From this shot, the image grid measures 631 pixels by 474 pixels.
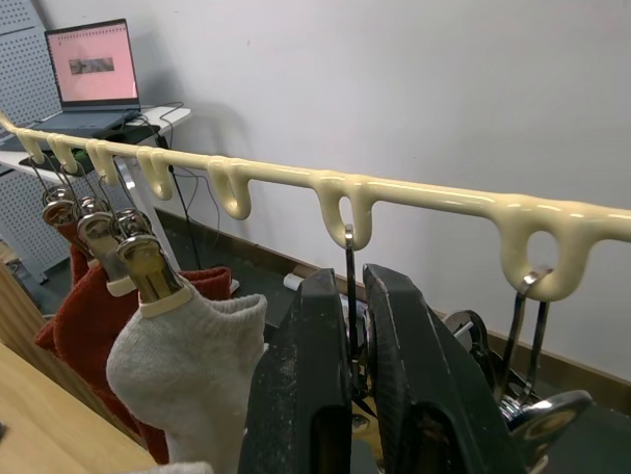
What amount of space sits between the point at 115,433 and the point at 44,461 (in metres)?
0.053

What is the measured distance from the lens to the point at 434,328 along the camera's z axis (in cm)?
7.3

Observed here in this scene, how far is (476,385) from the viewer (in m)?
0.064

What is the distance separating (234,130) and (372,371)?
105.8cm

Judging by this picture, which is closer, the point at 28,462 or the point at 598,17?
the point at 28,462

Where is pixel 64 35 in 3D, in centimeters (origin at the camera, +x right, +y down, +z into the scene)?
(-69.1, -55.5, 110.0)

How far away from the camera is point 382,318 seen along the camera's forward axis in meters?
0.077

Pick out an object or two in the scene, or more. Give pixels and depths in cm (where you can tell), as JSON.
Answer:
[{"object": "laptop", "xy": [90, 68], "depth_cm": 109.7}, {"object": "metal clip", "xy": [347, 261]}]

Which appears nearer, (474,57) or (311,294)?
(311,294)

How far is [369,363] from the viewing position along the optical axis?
80mm

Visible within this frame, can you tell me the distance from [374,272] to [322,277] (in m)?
0.012

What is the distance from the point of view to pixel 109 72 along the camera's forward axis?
3.502ft

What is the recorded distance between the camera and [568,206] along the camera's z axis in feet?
0.282

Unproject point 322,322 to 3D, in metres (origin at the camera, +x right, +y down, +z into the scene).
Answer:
(0.001, 0.015, 0.072)

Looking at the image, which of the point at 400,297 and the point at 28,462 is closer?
the point at 400,297

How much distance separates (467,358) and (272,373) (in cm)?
3.3

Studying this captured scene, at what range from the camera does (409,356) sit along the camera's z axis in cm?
6.6

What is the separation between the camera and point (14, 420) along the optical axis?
0.333 metres
